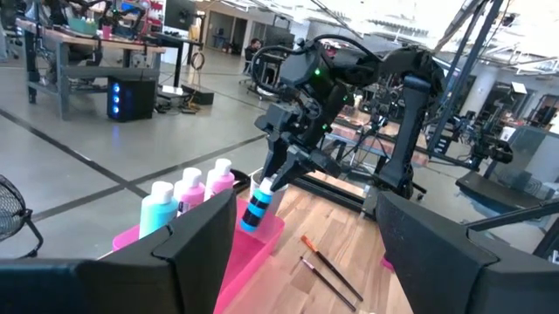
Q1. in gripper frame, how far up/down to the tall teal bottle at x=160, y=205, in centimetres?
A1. 13.9 centimetres down

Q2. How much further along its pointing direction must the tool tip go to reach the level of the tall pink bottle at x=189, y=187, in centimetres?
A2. 31.1 centimetres

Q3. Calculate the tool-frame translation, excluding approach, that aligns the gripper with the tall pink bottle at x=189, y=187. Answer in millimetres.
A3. 158 millimetres left; 140 millimetres down

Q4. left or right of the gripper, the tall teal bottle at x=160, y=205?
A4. left

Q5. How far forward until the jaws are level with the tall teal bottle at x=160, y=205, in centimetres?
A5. 25.0 centimetres

